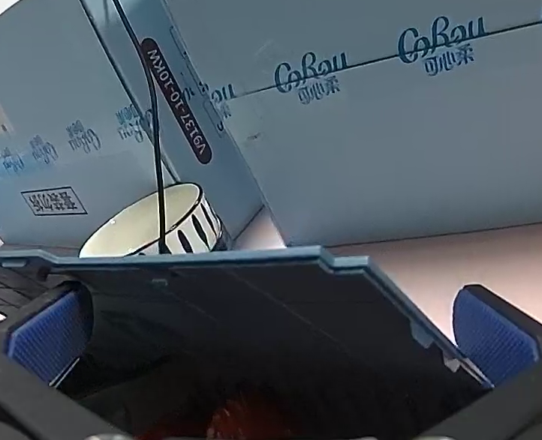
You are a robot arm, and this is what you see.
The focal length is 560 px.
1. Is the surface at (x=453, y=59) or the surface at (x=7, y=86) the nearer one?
The surface at (x=453, y=59).
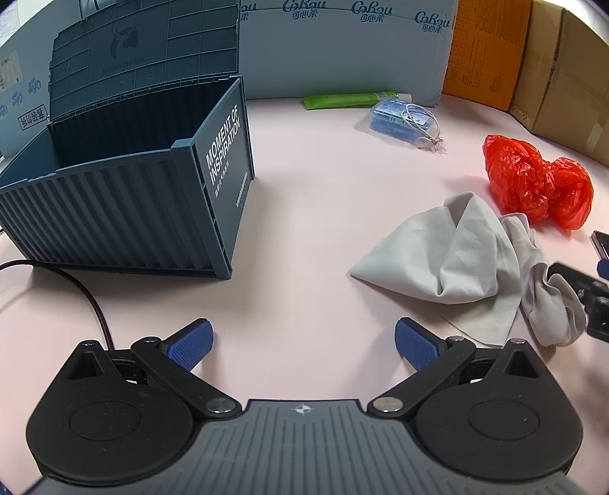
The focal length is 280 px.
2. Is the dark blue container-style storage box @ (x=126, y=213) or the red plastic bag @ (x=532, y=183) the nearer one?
The dark blue container-style storage box.
